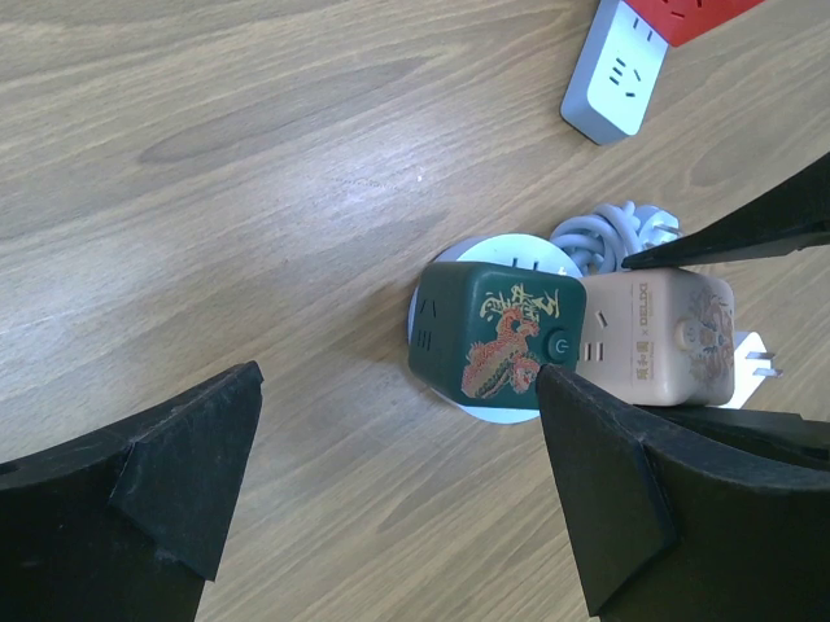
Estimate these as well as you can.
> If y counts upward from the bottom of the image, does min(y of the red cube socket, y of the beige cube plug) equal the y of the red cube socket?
no
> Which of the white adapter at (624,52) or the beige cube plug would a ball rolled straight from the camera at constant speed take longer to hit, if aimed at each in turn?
the white adapter
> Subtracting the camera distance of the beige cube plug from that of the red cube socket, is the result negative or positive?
positive
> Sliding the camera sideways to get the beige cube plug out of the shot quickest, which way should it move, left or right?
left
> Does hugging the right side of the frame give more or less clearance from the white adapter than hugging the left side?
less
